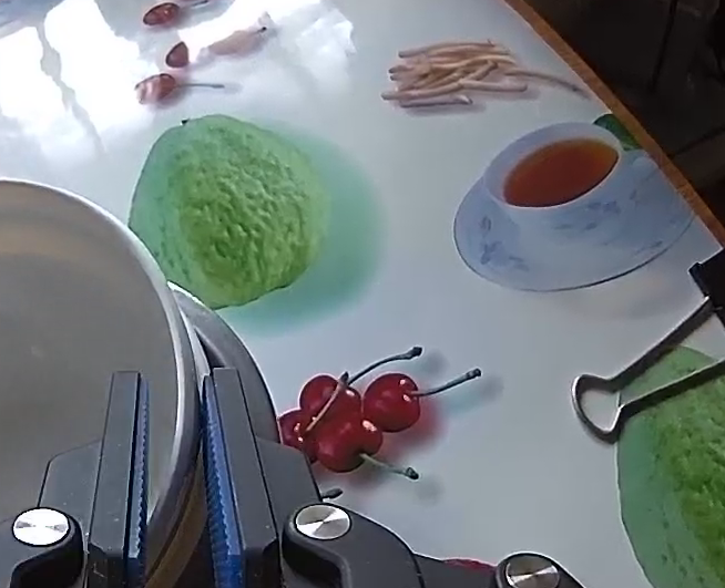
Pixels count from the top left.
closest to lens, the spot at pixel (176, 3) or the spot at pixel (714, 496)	The spot at pixel (714, 496).
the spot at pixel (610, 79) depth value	64.5 centimeters.
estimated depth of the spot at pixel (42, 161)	26.1 centimeters.
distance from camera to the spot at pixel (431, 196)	24.5 centimeters.
